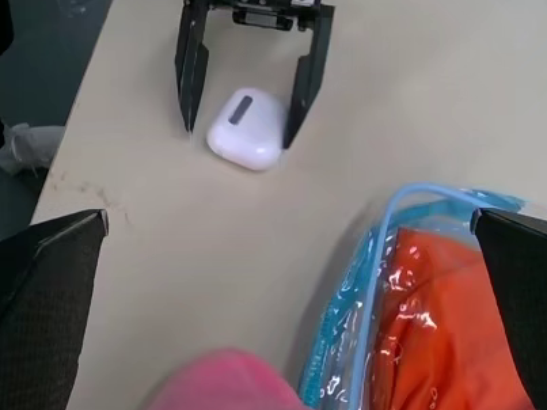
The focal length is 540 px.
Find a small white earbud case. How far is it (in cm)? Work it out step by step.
Position in the image: (244, 136)
Edge pixels: (219, 113), (281, 142)
Apparent size = sqrt((281 - 219)^2 + (142 - 113)^2) = 68 px
Physical size: about 3.9 cm
Depth = focal length * physical size / apparent size = 540 * 3.9 / 68 = 31.0 cm
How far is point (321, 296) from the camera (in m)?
0.275
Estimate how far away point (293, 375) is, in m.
0.253
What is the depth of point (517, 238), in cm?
8.6
